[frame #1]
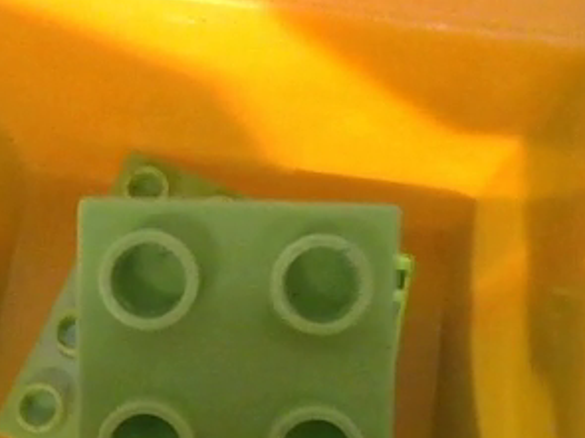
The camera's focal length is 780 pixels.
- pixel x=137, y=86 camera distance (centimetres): 13.4
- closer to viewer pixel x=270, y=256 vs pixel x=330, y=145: pixel x=270, y=256
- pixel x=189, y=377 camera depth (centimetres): 7.7
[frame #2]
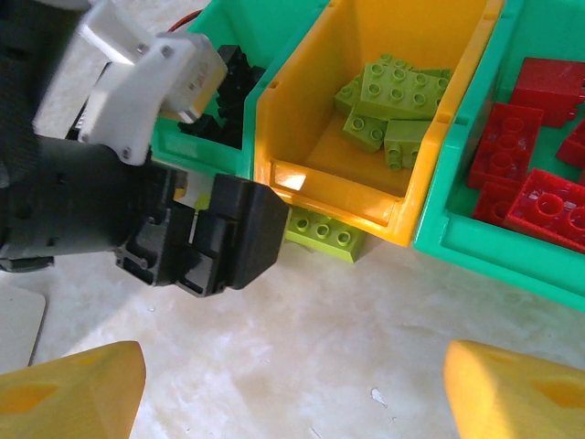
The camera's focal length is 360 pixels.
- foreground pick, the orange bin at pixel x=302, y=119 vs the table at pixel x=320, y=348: table
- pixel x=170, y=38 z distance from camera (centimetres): 18.6
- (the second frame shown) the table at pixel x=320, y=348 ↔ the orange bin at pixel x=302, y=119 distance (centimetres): 16.6
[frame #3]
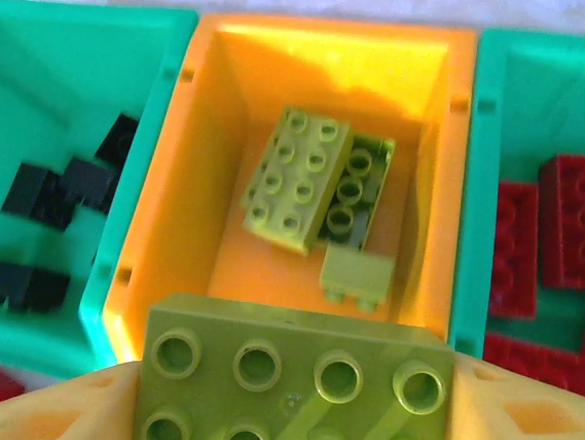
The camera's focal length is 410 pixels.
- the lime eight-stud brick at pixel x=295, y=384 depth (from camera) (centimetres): 7.8
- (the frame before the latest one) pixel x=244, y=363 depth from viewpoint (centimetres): 24.3
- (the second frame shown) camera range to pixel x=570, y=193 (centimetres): 18.9
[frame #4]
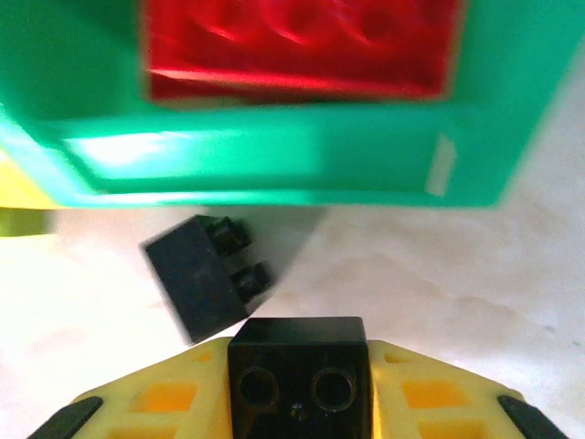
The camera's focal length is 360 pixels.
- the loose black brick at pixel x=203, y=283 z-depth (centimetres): 10.0
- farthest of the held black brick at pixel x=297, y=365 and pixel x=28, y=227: pixel x=28, y=227
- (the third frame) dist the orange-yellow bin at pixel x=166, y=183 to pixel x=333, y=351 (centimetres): 11.0
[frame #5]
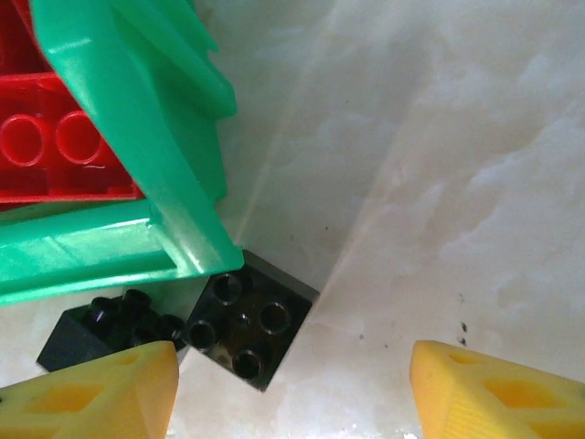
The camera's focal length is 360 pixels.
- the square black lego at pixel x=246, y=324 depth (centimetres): 10.6
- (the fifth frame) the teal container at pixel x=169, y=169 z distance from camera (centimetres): 7.2
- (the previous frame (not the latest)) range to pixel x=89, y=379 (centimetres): 14.4
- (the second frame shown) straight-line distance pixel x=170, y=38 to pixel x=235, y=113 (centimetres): 13.6
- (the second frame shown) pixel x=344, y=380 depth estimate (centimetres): 22.2
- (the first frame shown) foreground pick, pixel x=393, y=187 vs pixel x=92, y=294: pixel x=92, y=294
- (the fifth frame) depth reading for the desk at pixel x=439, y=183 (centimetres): 11.6
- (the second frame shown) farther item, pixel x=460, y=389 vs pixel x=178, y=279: pixel x=178, y=279
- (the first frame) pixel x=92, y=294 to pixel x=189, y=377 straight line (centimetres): 1.3
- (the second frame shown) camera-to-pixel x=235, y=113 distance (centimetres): 32.2
